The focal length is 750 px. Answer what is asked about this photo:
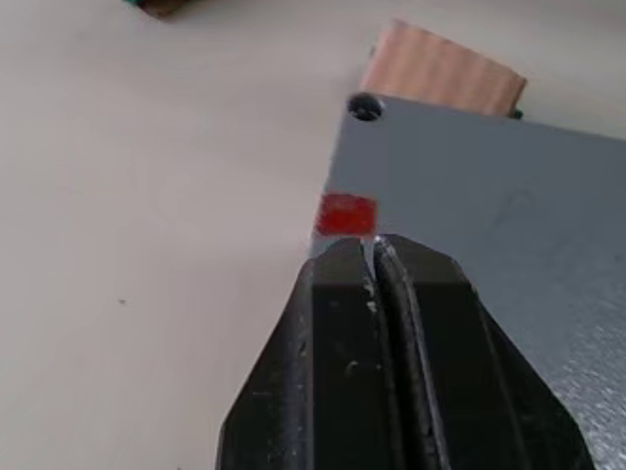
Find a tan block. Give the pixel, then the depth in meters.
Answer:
(451, 70), 0.216 meters

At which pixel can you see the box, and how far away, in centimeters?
(523, 301), 14.0 centimeters

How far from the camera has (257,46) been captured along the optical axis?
247mm

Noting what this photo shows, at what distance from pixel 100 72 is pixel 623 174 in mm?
161

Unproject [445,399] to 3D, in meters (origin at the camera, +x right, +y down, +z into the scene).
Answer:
(0.011, 0.014, 0.063)

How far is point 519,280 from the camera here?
142 mm

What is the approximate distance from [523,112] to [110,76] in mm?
133

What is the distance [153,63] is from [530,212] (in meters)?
0.142

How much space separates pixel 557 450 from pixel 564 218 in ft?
0.315

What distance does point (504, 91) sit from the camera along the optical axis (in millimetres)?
211

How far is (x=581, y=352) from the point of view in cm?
13.6

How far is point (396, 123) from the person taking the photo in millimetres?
161

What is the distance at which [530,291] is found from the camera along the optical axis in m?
0.141

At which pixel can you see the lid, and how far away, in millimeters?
[551, 248], 147 millimeters

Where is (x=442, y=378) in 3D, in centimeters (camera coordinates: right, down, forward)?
(1.1, 1.2, 6.5)

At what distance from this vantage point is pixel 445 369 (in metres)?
0.066

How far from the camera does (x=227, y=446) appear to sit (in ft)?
0.206

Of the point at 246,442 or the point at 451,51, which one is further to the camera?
the point at 451,51
